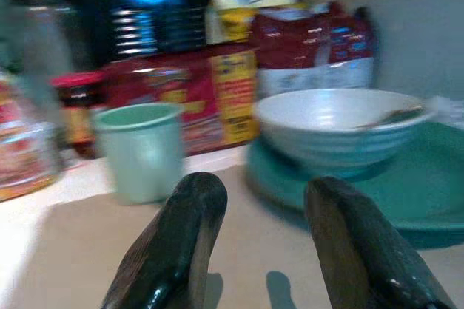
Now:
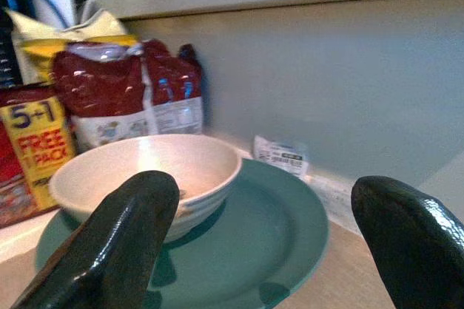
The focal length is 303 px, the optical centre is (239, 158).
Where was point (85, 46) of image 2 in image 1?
[272, 11]
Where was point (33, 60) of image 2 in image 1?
[224, 25]
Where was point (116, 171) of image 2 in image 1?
[294, 116]
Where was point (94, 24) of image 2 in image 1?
out of view
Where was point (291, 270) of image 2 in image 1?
out of view
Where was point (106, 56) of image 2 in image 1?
[292, 17]
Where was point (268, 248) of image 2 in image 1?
[454, 194]
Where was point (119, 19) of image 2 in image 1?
out of view
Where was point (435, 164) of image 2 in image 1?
out of view
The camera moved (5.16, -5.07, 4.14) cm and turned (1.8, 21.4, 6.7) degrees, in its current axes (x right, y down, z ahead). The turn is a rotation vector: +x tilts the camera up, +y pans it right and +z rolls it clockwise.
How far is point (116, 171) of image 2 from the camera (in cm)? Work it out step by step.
Match in image 1: (294, 116)
Lens distortion: small
With the camera's turn undone = (294, 116) rotated by (-1.8, -21.4, -6.7) degrees = (175, 126)
Shift in x = 175 − 116 = 59 px
Pixels from centre = 175 − 239 = -64 px
Depth = (focal length × move right − pixels from centre × move ahead) ÷ shift = (303 × 5.16 − (-64) × 4.14) ÷ 59 = (1563.48 − (-264.96)) ÷ 59 = 1828.44 ÷ 59 = 31.0 cm
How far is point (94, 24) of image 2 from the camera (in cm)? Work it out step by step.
Match in image 1: out of view, so can't triangulate
Depth by eye ≈ 47.9 cm
